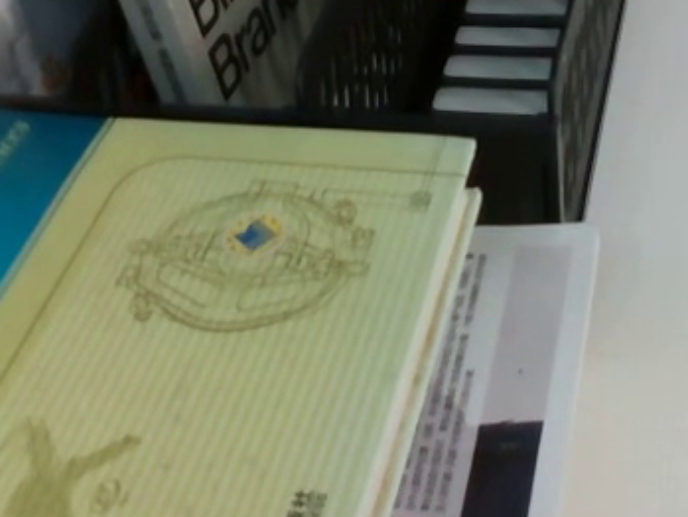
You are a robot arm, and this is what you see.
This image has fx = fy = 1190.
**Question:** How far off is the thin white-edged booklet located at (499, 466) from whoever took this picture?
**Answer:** about 0.343 metres

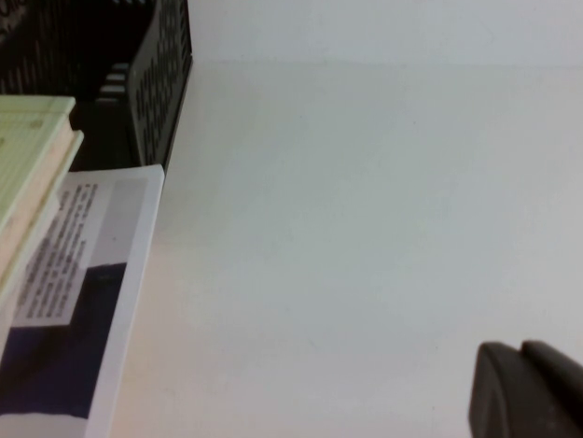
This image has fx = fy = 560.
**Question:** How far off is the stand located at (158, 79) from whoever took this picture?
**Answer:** about 0.409 metres

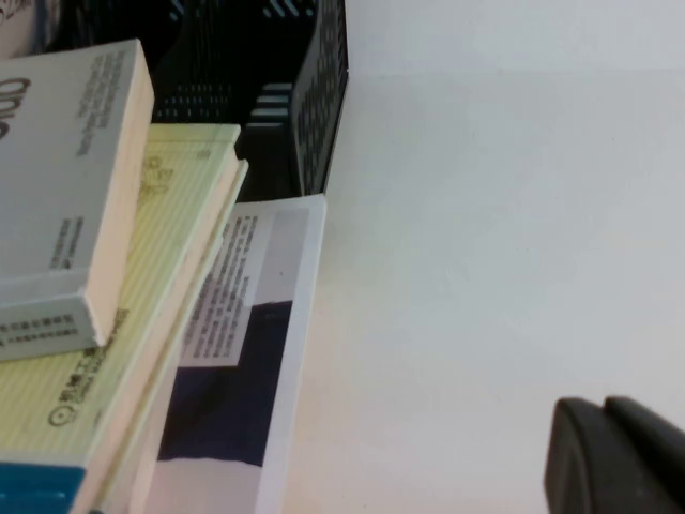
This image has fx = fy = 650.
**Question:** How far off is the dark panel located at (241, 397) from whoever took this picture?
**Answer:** about 0.267 metres

